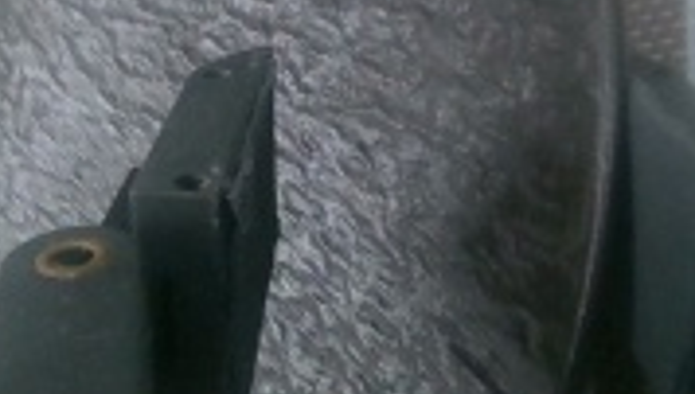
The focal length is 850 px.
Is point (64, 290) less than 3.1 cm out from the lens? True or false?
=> false
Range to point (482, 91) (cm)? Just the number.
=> 10.4
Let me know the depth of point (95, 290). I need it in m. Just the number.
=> 0.071
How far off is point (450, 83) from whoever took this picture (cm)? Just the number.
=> 10.7
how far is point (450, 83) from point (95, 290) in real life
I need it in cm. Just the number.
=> 5.4
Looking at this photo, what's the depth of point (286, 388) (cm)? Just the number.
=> 12.8
